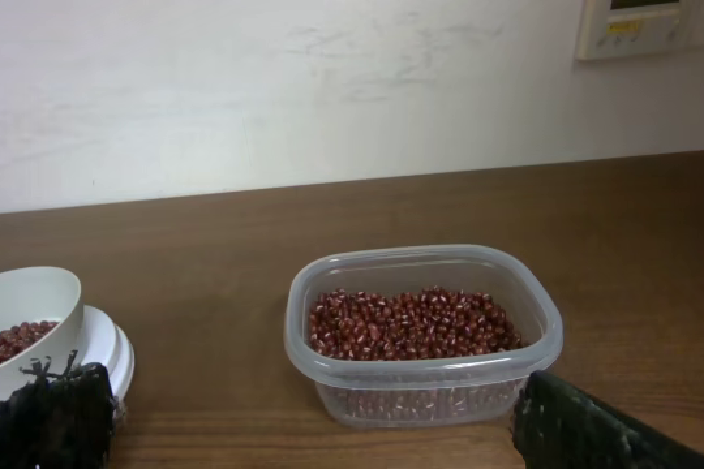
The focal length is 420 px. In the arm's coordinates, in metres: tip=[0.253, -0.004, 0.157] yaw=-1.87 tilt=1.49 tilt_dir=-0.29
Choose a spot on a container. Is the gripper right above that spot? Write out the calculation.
Container: pixel (424, 331)
Going straight down, the gripper lands: below the image
Error right in the image ≈ 0.055 m
Error up in the image ≈ 0.149 m
Image right, in the arm's axes = (cos(yaw), sin(yaw)) = (cos(-1.87), sin(-1.87)) = (-0.295, -0.956)
Image up, in the arm's axes = (-sin(yaw), cos(yaw)) = (0.956, -0.295)
Move = error right × image right + error up × image up = 0.055 × (-0.295, -0.956) + 0.149 × (0.956, -0.295) = (0.126, -0.097) m
Target = tip + move = (0.253, -0.004) + (0.126, -0.097) = (0.379, -0.101) m
Length of the move = √(0.126² + (-0.097)²) = 0.159 m
Lined up (within 0.02 m)? 0.159 ≥ 0.02, so no
